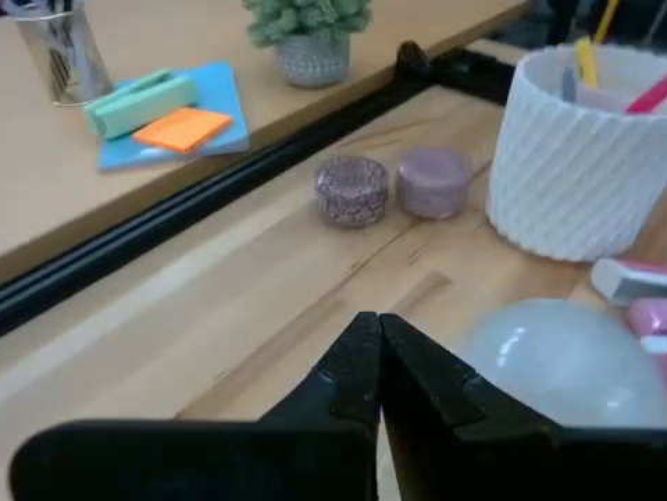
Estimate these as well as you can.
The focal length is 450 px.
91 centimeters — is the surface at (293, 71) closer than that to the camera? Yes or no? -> yes
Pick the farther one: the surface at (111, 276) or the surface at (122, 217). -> the surface at (122, 217)
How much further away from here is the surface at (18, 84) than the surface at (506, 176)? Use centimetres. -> 27.3 centimeters
